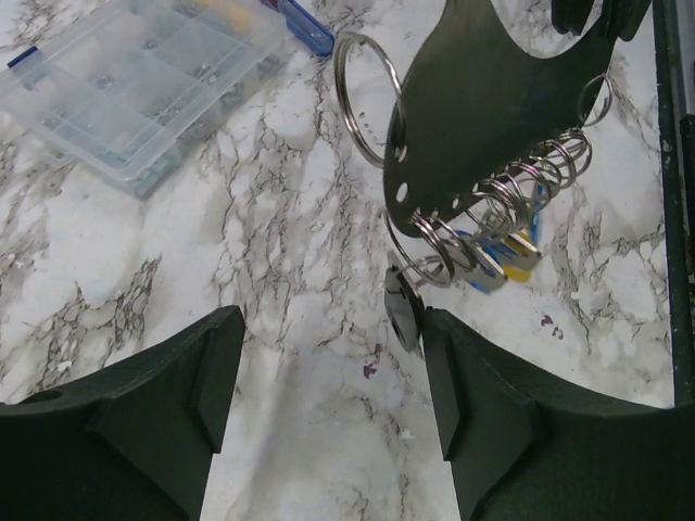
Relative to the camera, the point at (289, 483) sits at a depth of 25.1 cm.
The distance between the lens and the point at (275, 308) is 29.8 cm.
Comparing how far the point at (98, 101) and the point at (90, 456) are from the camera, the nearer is the point at (90, 456).
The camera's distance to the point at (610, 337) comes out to 30.7 cm.
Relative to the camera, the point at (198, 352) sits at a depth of 10.5 cm.
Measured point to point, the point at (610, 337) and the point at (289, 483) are 24.5 cm apart.
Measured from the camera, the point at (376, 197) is 34.4 cm away.
